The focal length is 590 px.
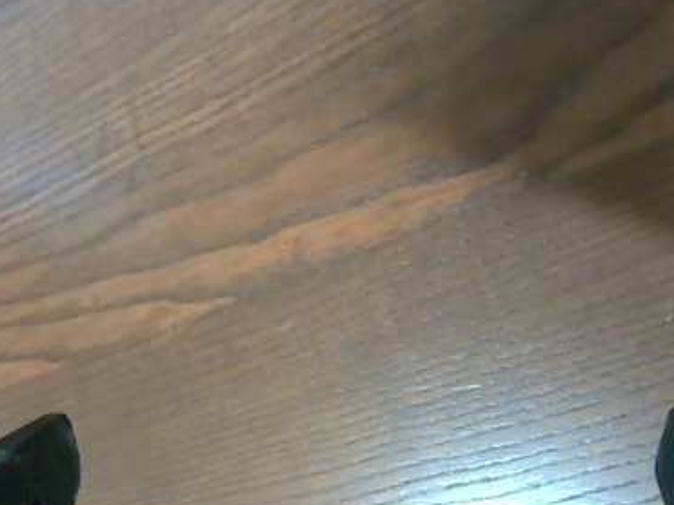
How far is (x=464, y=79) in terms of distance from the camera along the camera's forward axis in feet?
0.710

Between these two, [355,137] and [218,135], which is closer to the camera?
[355,137]

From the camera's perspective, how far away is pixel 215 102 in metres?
0.264

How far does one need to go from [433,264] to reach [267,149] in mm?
87

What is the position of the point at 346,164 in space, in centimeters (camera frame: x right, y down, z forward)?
(0.4, -3.5, 23.5)

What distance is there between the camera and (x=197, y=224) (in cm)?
26.5

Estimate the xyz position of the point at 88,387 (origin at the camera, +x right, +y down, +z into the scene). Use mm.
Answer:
(-119, 65, 288)

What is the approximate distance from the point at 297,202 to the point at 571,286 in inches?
4.39

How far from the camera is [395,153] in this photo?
0.227 m

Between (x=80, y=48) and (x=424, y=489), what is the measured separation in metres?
0.263

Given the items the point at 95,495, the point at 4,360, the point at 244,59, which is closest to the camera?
the point at 244,59

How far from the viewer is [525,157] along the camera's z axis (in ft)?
0.675

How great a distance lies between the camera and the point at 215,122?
0.263m

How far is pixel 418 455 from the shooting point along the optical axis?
0.218m

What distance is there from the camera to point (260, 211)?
251 millimetres

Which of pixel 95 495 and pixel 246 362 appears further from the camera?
pixel 95 495

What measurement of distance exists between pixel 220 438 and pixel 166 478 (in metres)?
0.035

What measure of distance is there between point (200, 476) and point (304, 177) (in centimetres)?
13.7

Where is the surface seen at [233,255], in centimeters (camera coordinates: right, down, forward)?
(-4.4, 0.1, 25.6)

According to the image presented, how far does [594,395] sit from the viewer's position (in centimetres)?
19.3

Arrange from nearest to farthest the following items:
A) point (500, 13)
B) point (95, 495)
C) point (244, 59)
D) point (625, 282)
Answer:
point (625, 282), point (500, 13), point (244, 59), point (95, 495)

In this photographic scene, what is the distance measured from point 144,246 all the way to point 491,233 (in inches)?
6.26

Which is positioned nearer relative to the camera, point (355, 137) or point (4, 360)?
point (355, 137)
